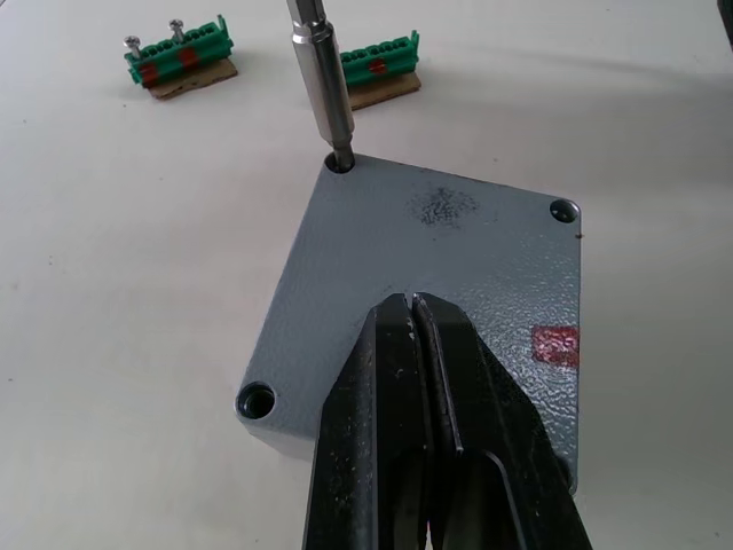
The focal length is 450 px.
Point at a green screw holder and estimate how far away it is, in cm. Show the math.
Pixel: (393, 57)
Endpoints: (378, 44), (386, 75)
Apparent size = √((386 - 378)² + (75 - 44)²) = 32 px
Physical size ≈ 1.4 cm
Depth = focal length · physical size / apparent size = 450 · 1.4 / 32 = 19.7 cm
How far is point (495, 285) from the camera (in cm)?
10.6
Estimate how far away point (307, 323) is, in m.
0.10
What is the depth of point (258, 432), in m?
0.10
